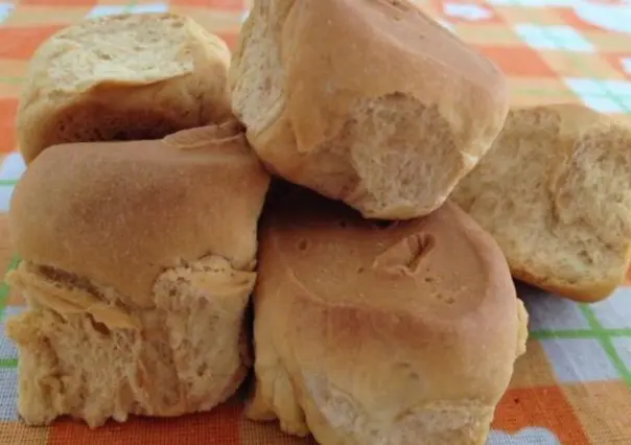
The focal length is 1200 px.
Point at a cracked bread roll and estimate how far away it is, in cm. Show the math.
Pixel: (135, 276)
Edge pixels: (80, 418), (189, 130)
Size in pixels = sqrt((189 - 80)^2 + (418 - 130)^2) = 308 px
Actual size ≈ 7.5 cm
Distance from the camera = focal length * actual size / size in pixels = 1200 * 7.5 / 308 = 29.2 cm
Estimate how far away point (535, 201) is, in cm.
34.8
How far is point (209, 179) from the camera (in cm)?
29.0
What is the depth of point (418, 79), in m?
0.280
